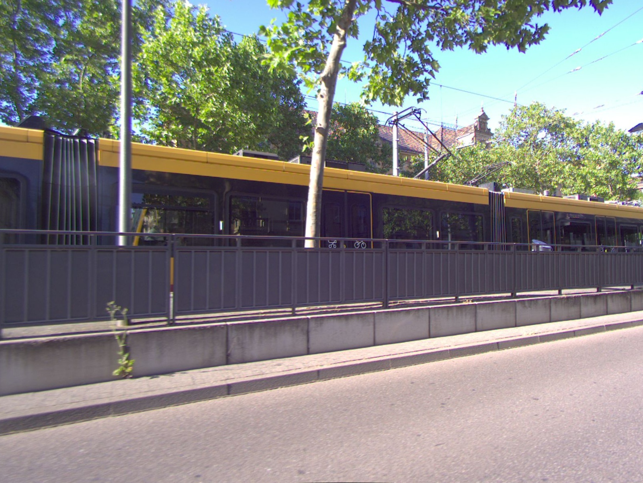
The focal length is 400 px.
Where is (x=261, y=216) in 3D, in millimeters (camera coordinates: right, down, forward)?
(-1651, -666, 11191)

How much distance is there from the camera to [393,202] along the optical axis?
409 inches

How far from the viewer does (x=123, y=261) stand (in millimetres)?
4216

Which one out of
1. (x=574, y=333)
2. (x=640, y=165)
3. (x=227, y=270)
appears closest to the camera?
(x=227, y=270)

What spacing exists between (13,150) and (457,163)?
118 feet

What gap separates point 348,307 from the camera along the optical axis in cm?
538

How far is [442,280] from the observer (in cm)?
618

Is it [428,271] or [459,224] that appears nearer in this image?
[428,271]

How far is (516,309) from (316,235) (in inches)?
151

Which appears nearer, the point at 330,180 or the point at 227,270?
the point at 227,270

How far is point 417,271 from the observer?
19.4ft

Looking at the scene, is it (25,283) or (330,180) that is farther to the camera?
(330,180)

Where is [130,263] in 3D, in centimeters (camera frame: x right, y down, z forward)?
(-196, 22, 422)

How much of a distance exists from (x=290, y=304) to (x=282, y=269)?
44 centimetres

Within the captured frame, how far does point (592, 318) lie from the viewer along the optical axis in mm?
7251

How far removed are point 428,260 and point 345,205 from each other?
6.31m

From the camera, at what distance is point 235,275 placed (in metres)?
4.70

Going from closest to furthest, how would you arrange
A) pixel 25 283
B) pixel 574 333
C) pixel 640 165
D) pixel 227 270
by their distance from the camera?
pixel 25 283 < pixel 227 270 < pixel 574 333 < pixel 640 165

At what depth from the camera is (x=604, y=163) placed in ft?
99.9

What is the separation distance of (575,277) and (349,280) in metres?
5.43

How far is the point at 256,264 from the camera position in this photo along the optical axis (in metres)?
4.83

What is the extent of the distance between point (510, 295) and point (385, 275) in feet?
8.60

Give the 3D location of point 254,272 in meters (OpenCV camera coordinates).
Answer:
(-0.81, 0.36, 4.84)
